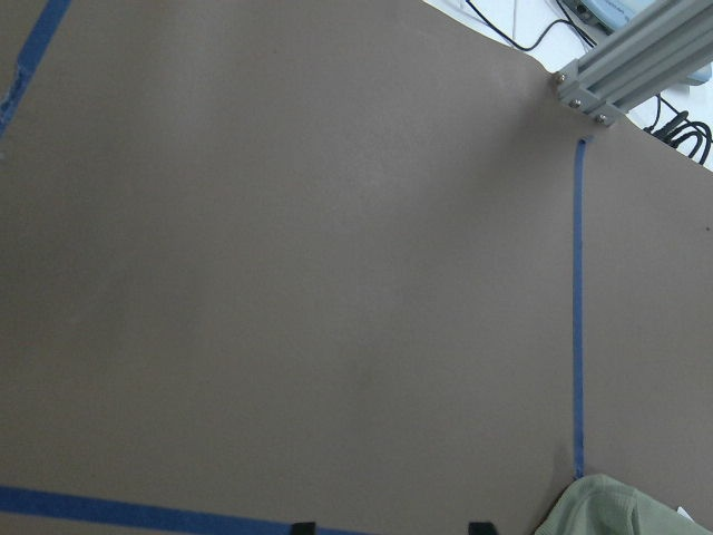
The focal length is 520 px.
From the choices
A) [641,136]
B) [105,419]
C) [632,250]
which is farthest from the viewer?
[641,136]

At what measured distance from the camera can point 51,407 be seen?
227 millimetres

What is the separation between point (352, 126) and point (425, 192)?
6.6cm

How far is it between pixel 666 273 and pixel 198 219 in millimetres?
429

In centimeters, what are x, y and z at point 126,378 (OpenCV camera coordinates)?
(-10.9, 5.1, 24.4)

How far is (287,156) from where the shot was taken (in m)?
0.31

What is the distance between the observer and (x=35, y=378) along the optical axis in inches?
8.92

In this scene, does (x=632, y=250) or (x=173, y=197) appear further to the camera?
(x=632, y=250)

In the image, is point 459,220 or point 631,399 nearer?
point 459,220

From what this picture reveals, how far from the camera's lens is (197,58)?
29.6 centimetres

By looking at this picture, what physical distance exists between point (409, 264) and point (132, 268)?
0.17 metres

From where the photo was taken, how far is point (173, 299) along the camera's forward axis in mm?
262

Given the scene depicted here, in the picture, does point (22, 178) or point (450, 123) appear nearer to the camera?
point (22, 178)

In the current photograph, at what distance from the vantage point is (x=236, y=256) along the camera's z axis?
283 mm

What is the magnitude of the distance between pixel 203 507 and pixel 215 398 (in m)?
0.05

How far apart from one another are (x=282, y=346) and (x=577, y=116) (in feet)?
1.14

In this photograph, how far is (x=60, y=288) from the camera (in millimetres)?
239

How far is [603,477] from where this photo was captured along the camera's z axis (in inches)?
15.27

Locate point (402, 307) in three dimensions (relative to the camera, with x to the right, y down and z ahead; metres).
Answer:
(0.029, 0.023, 0.329)

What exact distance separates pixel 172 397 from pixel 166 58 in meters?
0.18

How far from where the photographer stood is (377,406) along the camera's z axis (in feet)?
1.00

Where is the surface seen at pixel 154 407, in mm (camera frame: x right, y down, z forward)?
(-97, 65, 247)

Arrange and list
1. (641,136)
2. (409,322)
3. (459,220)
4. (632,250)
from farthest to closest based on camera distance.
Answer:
1. (641,136)
2. (632,250)
3. (459,220)
4. (409,322)
